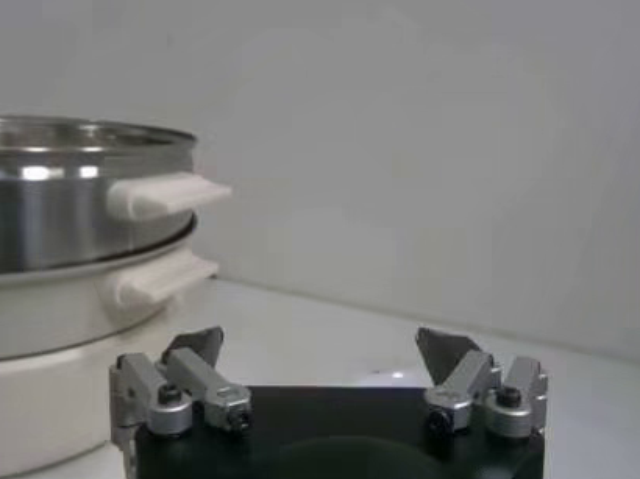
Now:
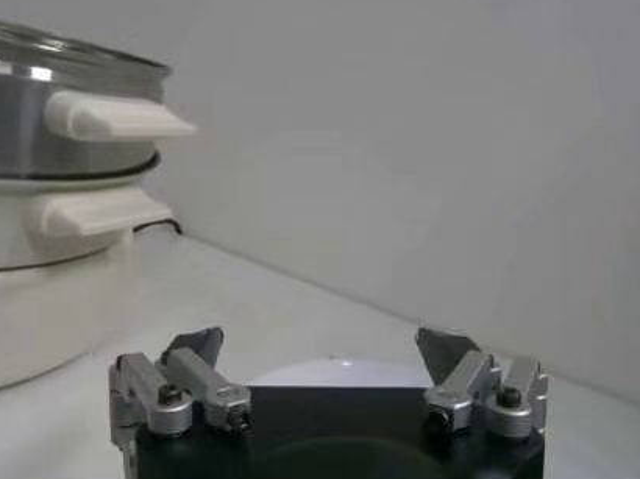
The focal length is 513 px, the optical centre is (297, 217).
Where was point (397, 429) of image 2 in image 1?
on the gripper
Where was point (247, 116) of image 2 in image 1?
[259, 153]
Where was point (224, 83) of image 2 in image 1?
[232, 127]
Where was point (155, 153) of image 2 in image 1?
[192, 215]
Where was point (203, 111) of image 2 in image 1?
[218, 156]
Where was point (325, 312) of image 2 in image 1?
[366, 325]
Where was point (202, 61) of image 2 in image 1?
[208, 110]
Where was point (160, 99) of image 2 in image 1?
[193, 168]
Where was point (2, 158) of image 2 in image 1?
[69, 248]
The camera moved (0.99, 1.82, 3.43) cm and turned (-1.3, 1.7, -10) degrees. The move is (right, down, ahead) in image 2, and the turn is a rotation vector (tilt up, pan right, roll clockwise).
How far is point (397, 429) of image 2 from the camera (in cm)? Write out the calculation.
Match in image 1: it moves with the camera, so can't triangulate
Depth ≈ 14.5 cm
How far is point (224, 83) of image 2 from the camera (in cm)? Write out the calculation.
Match in image 1: (232, 127)
Lens distortion: small
With the camera's turn undone = (232, 127) rotated by (1.3, -1.7, 10) degrees = (234, 103)
Shift in y = 103 − 83 = 20 px
Pixels from centre = 103 − 217 = -114 px
Depth = (focal length × move down − pixels from centre × move ahead) / shift = (513 × 1.82 − (-114) × 3.43) / 20 = (933.66 − (-391.02)) / 20 = 1324.68 / 20 = 66.2 cm
